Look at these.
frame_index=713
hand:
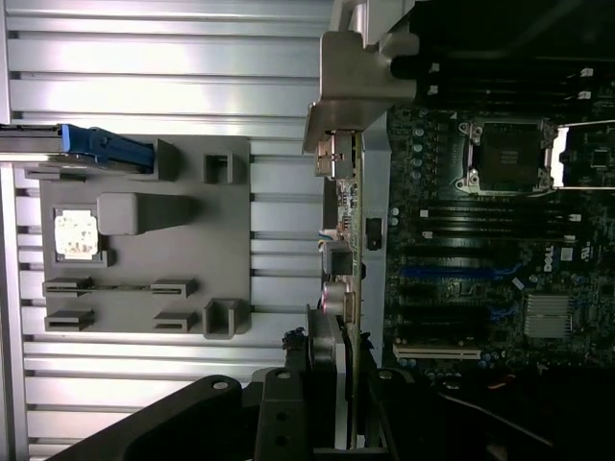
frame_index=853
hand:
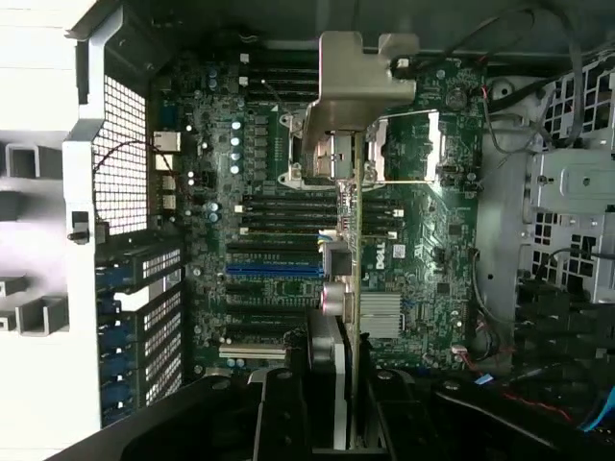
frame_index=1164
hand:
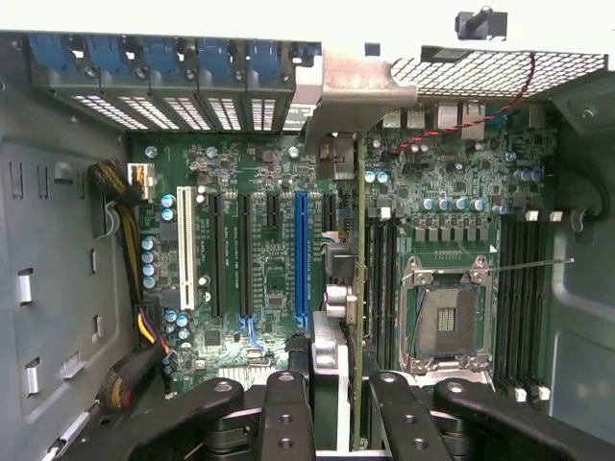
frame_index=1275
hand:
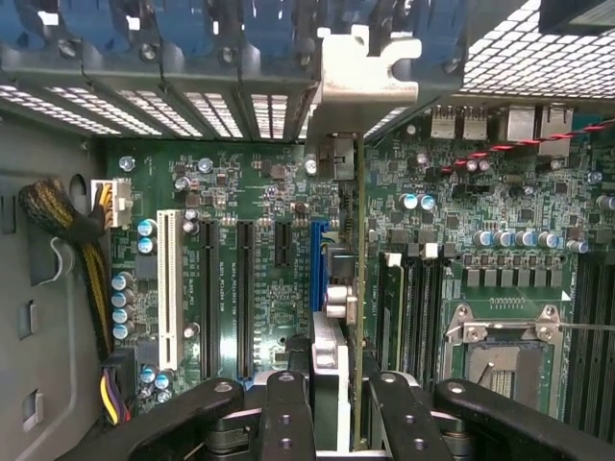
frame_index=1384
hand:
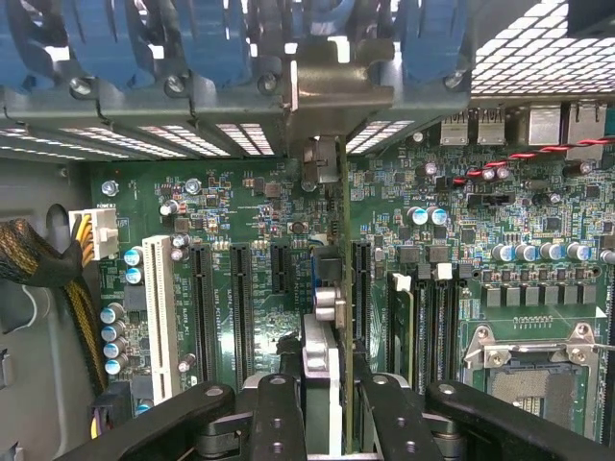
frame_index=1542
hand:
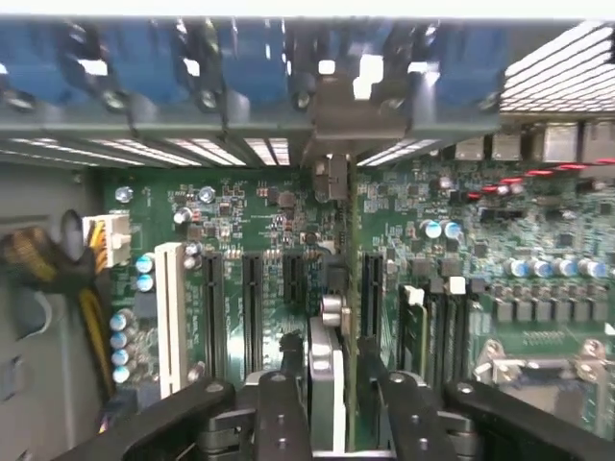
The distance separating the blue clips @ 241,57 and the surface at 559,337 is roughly 0.220 metres.
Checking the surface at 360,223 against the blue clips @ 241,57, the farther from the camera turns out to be the surface at 360,223.
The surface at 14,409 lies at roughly 0.140 metres from the camera.
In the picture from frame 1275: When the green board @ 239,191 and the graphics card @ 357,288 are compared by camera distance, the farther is the green board.
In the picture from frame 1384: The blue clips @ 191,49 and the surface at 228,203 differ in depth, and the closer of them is the blue clips @ 191,49.
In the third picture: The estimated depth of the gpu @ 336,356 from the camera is 0.124 metres.
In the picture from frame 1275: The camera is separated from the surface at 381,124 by 0.157 metres.
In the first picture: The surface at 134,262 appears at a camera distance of 0.396 metres.
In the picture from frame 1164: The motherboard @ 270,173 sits 0.275 metres from the camera.
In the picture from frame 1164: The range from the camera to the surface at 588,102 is 0.222 metres.
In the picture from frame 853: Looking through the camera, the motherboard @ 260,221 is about 0.364 metres away.
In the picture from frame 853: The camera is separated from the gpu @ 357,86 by 0.095 metres.
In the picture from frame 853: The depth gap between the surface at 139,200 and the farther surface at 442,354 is 0.065 metres.
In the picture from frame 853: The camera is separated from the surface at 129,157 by 0.294 metres.
